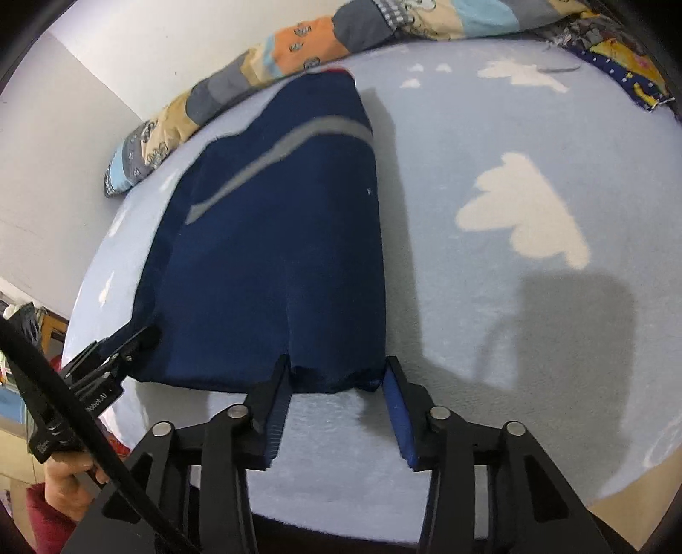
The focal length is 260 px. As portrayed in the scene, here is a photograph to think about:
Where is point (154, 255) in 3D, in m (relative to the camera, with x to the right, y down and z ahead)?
(-0.209, -0.045, 0.245)

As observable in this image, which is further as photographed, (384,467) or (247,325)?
(247,325)

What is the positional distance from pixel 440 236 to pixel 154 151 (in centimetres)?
93.4

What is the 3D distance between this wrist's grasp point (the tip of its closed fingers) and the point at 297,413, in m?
0.044

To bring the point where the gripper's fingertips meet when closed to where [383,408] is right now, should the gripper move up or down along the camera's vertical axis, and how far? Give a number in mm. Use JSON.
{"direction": "down", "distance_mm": 22}

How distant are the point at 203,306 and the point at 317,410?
11.1 centimetres

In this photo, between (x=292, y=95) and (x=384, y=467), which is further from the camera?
(x=292, y=95)

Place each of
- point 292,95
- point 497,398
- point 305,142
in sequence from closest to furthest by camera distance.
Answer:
point 497,398 < point 305,142 < point 292,95

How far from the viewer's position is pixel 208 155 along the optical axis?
0.884ft

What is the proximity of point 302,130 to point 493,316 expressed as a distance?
18.7cm

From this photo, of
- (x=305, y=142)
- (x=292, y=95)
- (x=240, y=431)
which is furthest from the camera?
(x=292, y=95)

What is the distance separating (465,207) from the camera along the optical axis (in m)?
0.147

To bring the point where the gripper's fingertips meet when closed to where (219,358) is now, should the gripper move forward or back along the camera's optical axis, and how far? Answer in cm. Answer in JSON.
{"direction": "forward", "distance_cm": 2.8}

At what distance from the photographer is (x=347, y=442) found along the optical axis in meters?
0.124

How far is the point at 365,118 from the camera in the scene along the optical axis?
0.185m

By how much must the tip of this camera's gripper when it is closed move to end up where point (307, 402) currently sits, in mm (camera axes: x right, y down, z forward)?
(-18, 27, 14)

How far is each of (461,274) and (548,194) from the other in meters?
0.091

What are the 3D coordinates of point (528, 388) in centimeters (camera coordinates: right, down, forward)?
(9.1, 4.5, 9.4)

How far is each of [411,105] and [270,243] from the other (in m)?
0.222

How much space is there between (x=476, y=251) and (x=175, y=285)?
238 millimetres

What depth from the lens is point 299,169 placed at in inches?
6.26

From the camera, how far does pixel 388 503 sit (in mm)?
100

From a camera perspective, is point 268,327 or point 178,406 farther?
point 178,406

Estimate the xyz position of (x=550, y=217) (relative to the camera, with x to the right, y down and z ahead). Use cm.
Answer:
(13.3, -4.8, 11.7)

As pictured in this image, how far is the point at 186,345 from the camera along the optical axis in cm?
17.5

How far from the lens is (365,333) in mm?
116

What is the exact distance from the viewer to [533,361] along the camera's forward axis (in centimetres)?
9.8
